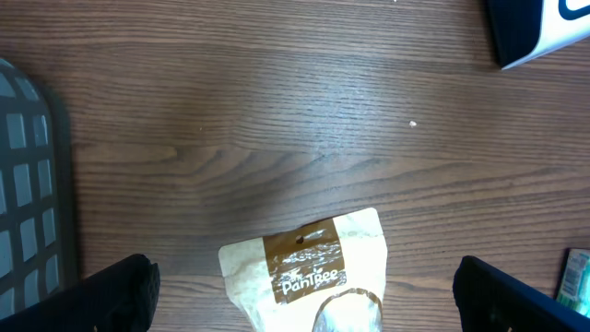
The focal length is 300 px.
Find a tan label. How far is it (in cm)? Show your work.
Location: (304, 249)
Endpoints: (269, 272), (341, 251)
Size in pixels = √((341 - 269)² + (272 - 251)²) = 75 px
True size ≈ 6.8 cm
Distance = focal length × true size / size in pixels = 300 × 6.8 / 75 = 27.2 cm
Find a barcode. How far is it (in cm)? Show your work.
Location: (572, 275)
Endpoints: (568, 295), (573, 270)
Size in pixels = √((573 - 568)² + (295 - 270)²) = 25 px
True size ≈ 2.7 cm
Distance = focal length × true size / size in pixels = 300 × 2.7 / 25 = 32.4 cm
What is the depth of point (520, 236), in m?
0.307
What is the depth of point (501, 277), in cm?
7.5
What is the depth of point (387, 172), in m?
0.286
